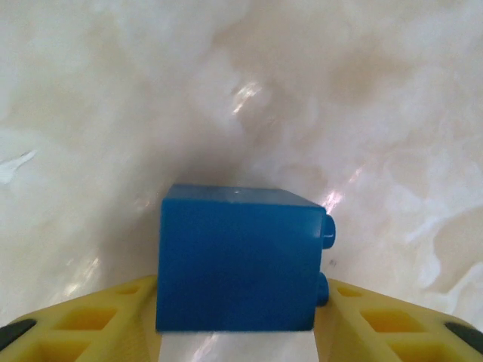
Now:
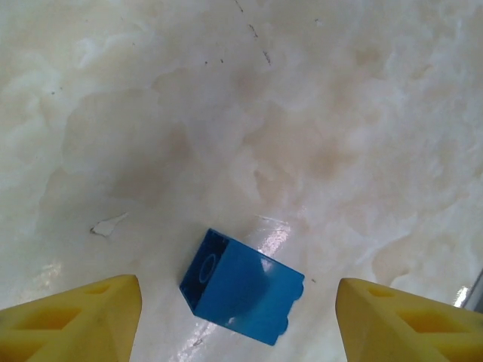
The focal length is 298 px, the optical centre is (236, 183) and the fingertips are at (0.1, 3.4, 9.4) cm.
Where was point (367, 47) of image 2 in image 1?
out of view
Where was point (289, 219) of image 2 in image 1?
[292, 167]
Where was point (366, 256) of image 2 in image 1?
[425, 230]
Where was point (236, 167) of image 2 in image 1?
[203, 83]
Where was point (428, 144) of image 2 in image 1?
out of view
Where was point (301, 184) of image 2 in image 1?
[314, 112]
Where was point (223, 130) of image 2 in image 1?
[178, 23]
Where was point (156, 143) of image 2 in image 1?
[70, 45]
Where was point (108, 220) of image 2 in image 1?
[6, 162]
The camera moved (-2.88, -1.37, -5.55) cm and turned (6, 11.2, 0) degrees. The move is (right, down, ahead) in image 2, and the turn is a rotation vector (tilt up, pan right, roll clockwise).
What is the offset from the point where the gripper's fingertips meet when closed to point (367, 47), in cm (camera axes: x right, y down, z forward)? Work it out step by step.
Same point in image 1: out of view, so can't triangulate
Depth ≈ 17.6 cm
Right of the camera = (x - centre x) * depth / focal length = (367 - 236) * 17.6 / 298 = 7.7 cm
Down from the camera = (y - centre y) * depth / focal length = (47 - 183) * 17.6 / 298 = -8.0 cm
Offset = (right, down, depth) - fingertips = (7.7, -8.0, 17.6) - (0.1, 3.4, 9.4) = (7.6, -11.4, 8.2) cm
Between the fingers? no
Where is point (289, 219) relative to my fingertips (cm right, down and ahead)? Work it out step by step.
Same point in image 1: (292, 167)
Lens distortion: small
Corrected for the turn = (292, 167) rotated by (-6, -11.2, 0) degrees = (233, 198)
Shift in x = 233 - 289 = -56 px
Pixels from centre = 233 - 236 = -3 px
Depth = (focal length * move right - pixels from centre * move ahead) / shift = (298 * (-2.88) - (-3) * (-5.55)) / (-56) = (-858.24 - 16.65) / (-56) = -874.89 / (-56) = 15.6 cm
Right of the camera = (x - centre x) * depth / focal length = (289 - 236) * 15.6 / 298 = 2.8 cm
Down from the camera = (y - centre y) * depth / focal length = (219 - 183) * 15.6 / 298 = 1.9 cm
Offset = (right, down, depth) - fingertips = (2.8, 1.9, 15.6) - (0.1, 3.4, 9.4) = (2.7, -1.5, 6.2) cm
Between the fingers? no
